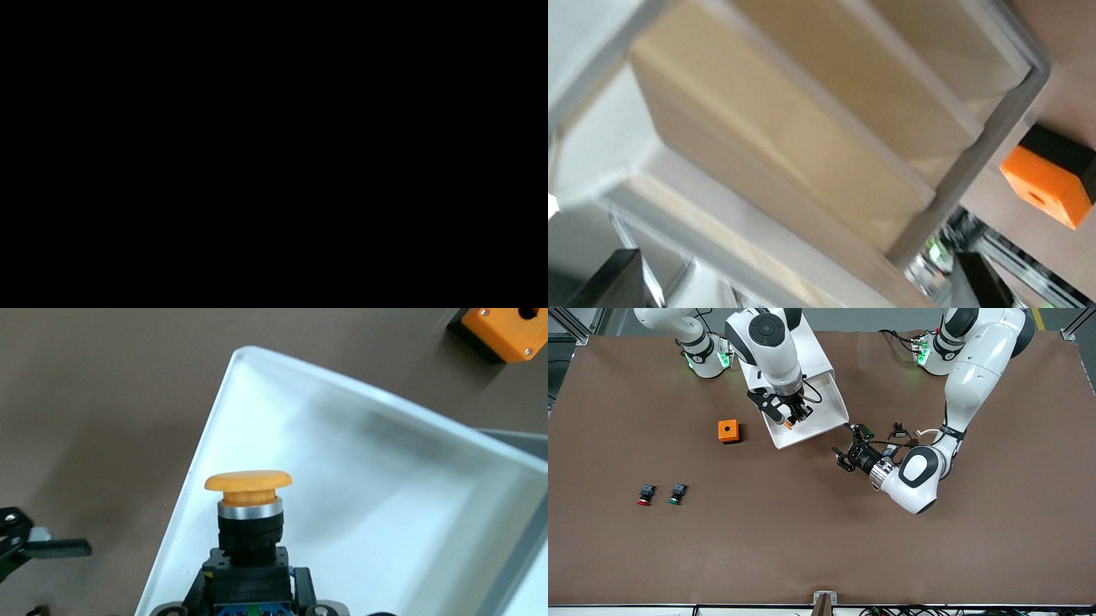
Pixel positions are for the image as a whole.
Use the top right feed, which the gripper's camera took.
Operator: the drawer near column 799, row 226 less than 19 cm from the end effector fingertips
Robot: yes
